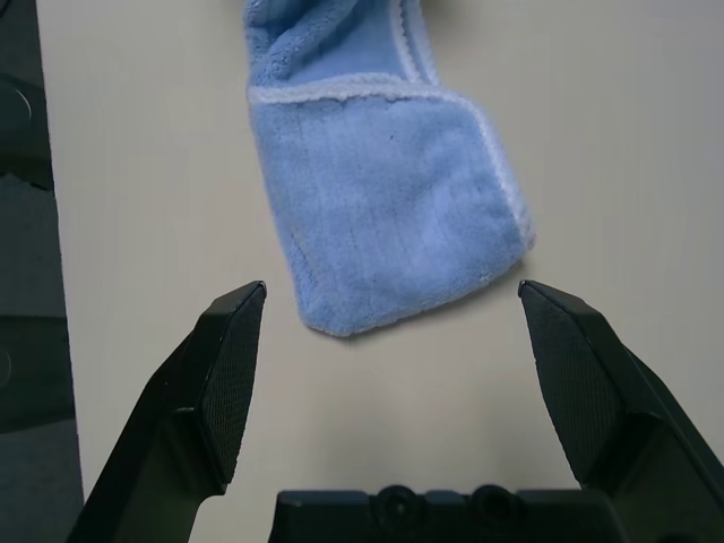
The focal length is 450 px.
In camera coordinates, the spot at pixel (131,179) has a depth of 27.0 centimeters.
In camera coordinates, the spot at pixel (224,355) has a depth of 9.6 centimeters.
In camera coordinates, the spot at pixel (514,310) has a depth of 26.0 centimeters.
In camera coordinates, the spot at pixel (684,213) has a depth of 26.8 centimeters.
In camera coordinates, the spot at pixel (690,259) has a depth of 26.2 centimeters.
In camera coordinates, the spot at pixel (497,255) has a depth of 23.2 centimeters.
